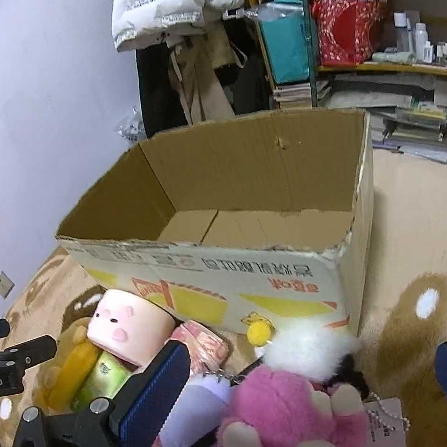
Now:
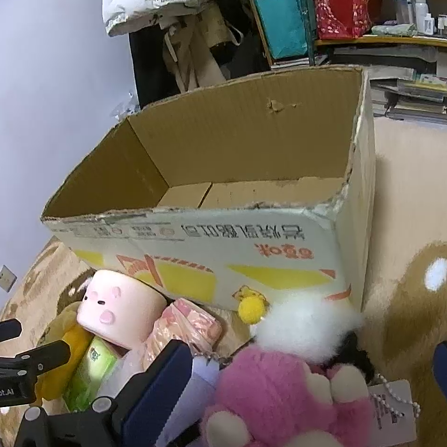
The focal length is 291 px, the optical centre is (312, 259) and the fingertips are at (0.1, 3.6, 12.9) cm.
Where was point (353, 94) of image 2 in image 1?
[356, 139]
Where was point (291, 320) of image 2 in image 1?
[296, 344]
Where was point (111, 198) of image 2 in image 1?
[122, 219]
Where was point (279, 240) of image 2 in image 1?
[290, 277]
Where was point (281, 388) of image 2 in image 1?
[289, 402]
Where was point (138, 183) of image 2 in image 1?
[148, 206]
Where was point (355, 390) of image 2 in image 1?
[352, 405]
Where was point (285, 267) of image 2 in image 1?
[293, 298]
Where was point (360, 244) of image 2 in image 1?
[358, 277]
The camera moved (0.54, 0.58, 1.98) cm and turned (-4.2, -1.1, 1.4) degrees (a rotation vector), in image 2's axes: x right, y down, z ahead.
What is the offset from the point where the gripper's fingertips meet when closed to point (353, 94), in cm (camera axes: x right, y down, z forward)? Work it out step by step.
Same point in image 1: (356, 139)
Lens distortion: too large to triangulate
Depth ≈ 18.8 cm
Right of the camera ≈ 3.0 cm
Down from the camera ≈ -12.2 cm
From the fingertips = (right, down, depth) - fingertips = (3.0, -12.2, 18.8) - (0.1, 3.6, 12.9) = (2.9, -15.8, 5.9) cm
Is that point where the fingertips would close? no
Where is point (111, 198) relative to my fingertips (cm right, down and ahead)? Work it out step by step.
Same point in image 1: (122, 219)
Lens distortion: too large to triangulate
Depth ≈ 23.2 cm
Right of the camera ≈ -19.8 cm
Down from the camera ≈ -6.0 cm
From the fingertips = (right, down, depth) - fingertips = (-19.8, -6.0, 23.2) - (0.1, 3.6, 12.9) = (-19.9, -9.6, 10.3) cm
Is that point where the fingertips would close? no
